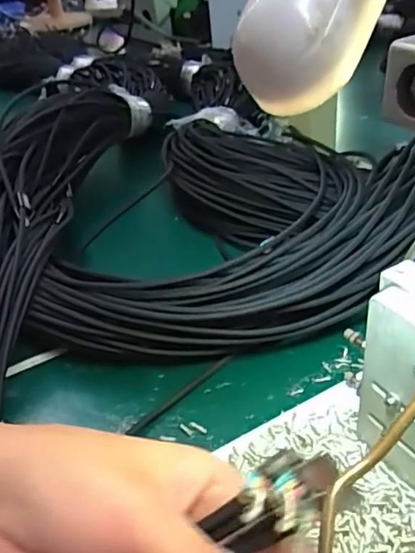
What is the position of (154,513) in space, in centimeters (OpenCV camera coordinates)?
(-1.6, 7.1, 17.5)

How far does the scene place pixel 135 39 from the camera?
1.292 meters

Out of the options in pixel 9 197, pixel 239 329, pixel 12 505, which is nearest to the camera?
pixel 12 505

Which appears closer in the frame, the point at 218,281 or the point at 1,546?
the point at 1,546

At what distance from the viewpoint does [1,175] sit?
1.382 feet

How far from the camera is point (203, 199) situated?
0.467m

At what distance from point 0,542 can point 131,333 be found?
0.508ft

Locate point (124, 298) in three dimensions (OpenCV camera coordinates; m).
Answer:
(-0.048, 0.012, 0.332)

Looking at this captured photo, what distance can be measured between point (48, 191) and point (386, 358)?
1.082 ft

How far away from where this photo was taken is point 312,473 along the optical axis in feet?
0.566

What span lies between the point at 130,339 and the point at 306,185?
19.5 centimetres

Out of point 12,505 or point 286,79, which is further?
point 12,505

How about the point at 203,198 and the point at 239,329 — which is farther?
the point at 203,198

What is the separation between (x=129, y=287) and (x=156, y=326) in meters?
0.032

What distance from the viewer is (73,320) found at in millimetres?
335

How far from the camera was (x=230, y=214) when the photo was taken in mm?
455

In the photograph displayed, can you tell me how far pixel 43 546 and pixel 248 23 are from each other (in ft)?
0.524

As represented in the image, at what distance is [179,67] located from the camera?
0.808m

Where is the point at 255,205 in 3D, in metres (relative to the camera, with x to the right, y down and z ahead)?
(0.038, -0.057, 0.443)

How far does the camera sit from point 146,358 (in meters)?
0.338

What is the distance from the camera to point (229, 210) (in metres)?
0.455

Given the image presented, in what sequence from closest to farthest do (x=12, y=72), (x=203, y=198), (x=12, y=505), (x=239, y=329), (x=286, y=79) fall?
(x=286, y=79) → (x=12, y=505) → (x=239, y=329) → (x=203, y=198) → (x=12, y=72)

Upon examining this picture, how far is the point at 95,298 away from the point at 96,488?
169mm
